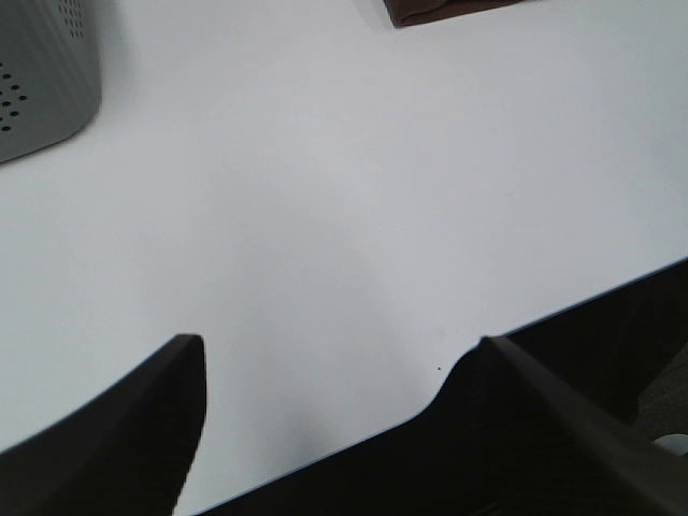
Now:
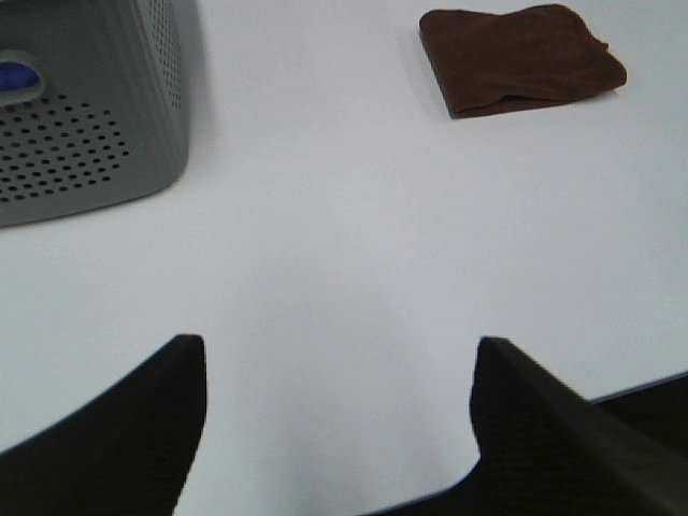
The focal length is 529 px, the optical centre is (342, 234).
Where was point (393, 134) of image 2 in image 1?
[333, 51]
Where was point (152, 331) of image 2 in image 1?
[86, 296]
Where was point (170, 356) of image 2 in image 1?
on the gripper
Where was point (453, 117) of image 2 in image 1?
[396, 26]
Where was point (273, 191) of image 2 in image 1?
[205, 127]
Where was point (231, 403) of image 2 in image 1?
hidden
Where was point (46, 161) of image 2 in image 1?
out of view
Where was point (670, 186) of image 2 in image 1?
[623, 88]
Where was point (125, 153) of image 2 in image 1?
[22, 98]
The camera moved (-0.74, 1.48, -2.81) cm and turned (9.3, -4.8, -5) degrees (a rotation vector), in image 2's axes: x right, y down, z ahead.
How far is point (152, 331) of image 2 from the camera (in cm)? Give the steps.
In image 1: (86, 296)
Lens distortion: small
With the camera's turn undone = (86, 296) rotated by (-9.3, 4.8, 5) degrees = (124, 361)
Disparity in y = 361 - 331 = 30 px
Pixels from centre = 361 - 234 = 127 px
Depth = (focal length * move down - pixels from centre * move ahead) / disparity = (529 * 1.48 - 127 * (-2.81)) / 30 = (782.92 - (-356.87)) / 30 = 1139.79 / 30 = 38.0 cm
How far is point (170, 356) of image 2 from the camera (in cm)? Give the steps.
In image 1: it moves with the camera, so can't triangulate
Depth by eye: about 10.2 cm
